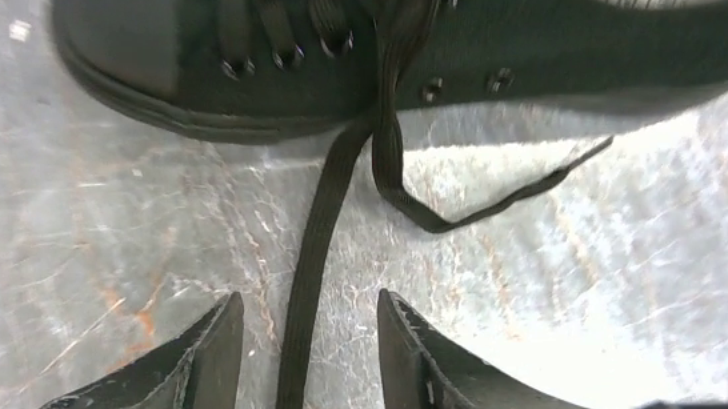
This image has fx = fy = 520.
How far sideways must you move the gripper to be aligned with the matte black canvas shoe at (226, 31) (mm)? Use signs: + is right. -26
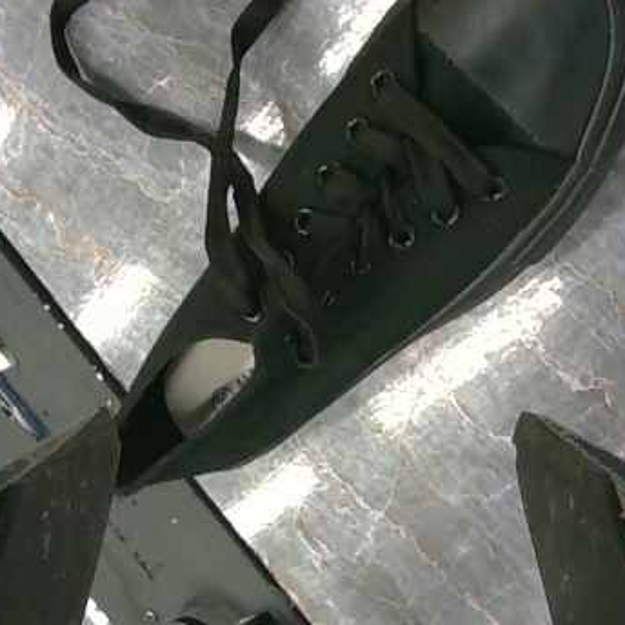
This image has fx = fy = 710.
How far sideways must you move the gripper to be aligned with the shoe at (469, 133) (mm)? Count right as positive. 45
